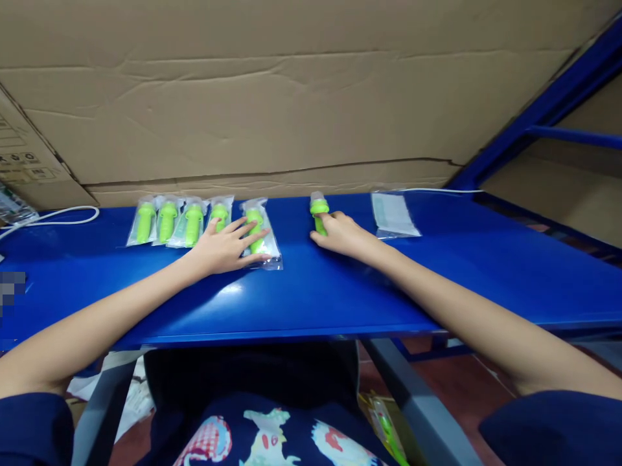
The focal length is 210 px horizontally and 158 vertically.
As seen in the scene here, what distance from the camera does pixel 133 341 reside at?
0.192 m

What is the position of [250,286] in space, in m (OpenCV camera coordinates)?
(-0.086, 0.106, 0.298)

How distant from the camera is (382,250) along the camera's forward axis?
0.327 m

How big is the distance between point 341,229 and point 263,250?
12.6 centimetres

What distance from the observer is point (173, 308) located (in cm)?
23.0

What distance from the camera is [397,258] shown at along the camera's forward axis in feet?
1.061

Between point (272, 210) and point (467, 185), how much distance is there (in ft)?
1.592

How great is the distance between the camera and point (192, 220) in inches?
14.39

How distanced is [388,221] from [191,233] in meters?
0.393

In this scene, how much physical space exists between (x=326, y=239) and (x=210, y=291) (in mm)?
208

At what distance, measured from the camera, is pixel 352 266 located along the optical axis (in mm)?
373

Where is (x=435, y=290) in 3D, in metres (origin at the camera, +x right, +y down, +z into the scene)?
(0.129, 0.086, 0.311)

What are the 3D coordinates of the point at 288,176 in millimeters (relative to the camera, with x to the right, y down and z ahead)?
(-51, -175, 499)

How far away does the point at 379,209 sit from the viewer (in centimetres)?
54.6

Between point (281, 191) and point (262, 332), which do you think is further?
point (281, 191)

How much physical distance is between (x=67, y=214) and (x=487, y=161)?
3.138 feet

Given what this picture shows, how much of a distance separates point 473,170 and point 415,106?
0.837 ft

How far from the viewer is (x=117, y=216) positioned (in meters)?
0.379

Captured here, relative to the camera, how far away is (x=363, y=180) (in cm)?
59.9
